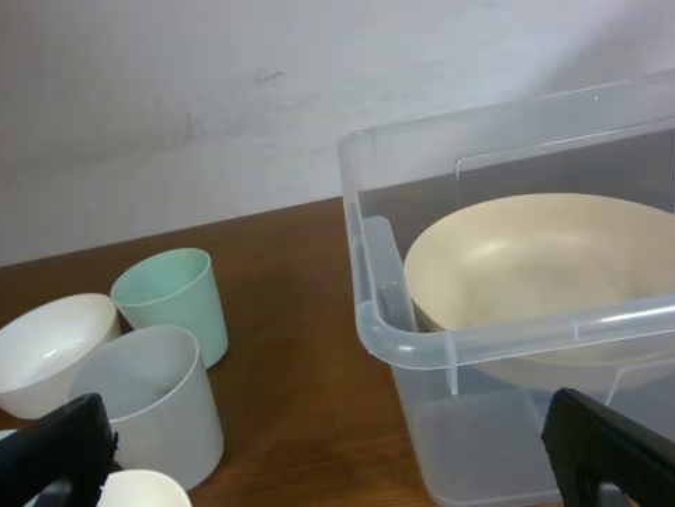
Operator: Which way, up or down in the image, would the green cup have to slide to end up at the white bowl at pixel column 24, row 365?
Robot: down
Operator: In the camera view, which way is the white bowl at pixel column 24, row 365 from the green cup: left or right?
Robot: left
Operator: Which direction, right or left, gets the green cup over to the container at pixel column 661, row 140?
Robot: right
Operator: On screen, relative to the white bowl at pixel column 24, row 365, is the container at pixel column 661, row 140 up or down?
Robot: up
Operator: do the fingertips undershoot the container at pixel column 661, row 140 when the gripper goes 0.2 metres forward?
Robot: yes
